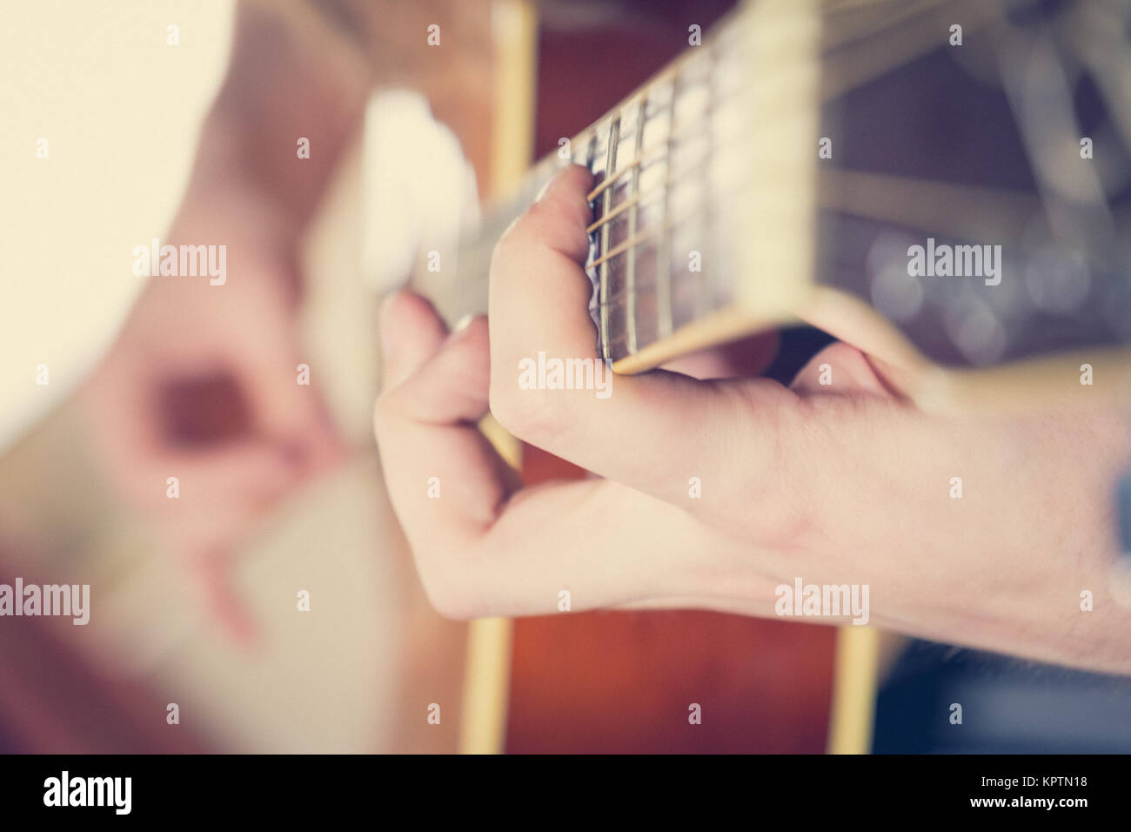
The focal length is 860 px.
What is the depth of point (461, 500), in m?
0.190
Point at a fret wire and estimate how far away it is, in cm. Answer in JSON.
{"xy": [706, 211], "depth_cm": 13.7}
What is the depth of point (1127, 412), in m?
0.178
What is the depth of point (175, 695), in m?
0.197
